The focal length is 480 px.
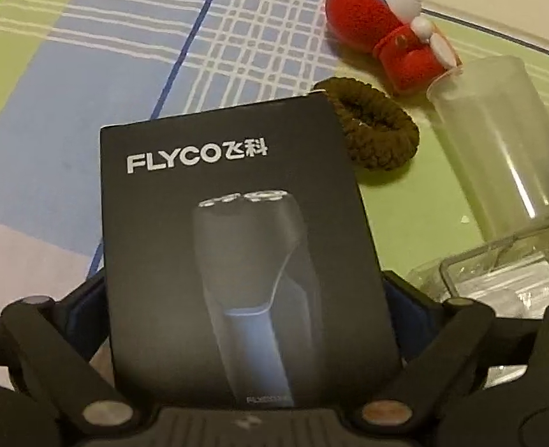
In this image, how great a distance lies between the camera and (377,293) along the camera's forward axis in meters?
0.13

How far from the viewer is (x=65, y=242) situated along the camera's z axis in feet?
0.59

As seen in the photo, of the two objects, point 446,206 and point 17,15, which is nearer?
point 446,206

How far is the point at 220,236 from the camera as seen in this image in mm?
132

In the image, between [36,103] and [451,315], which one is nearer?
[451,315]

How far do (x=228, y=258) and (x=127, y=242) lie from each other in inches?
1.15

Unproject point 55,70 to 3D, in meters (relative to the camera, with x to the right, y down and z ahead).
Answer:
(-0.107, -0.072, 0.206)

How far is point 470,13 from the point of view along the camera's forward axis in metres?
0.24

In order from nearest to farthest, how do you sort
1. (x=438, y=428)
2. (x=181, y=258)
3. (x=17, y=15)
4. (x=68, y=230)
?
(x=438, y=428), (x=181, y=258), (x=68, y=230), (x=17, y=15)

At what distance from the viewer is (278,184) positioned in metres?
0.14

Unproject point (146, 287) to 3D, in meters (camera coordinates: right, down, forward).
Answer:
(-0.035, 0.018, 0.126)

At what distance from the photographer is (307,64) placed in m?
0.22

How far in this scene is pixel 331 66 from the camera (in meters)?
0.22

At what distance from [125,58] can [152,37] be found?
0.058 ft

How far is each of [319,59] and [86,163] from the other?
118 mm

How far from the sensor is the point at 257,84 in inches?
8.28

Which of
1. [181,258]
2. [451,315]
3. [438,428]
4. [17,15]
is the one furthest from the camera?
[17,15]

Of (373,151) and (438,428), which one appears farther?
(373,151)

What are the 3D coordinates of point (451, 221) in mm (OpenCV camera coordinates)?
(75, 0, 194)

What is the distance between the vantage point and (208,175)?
13.8cm

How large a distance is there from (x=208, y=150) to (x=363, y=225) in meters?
0.05

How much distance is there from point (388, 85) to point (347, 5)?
0.144ft

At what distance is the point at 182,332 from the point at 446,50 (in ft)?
0.51
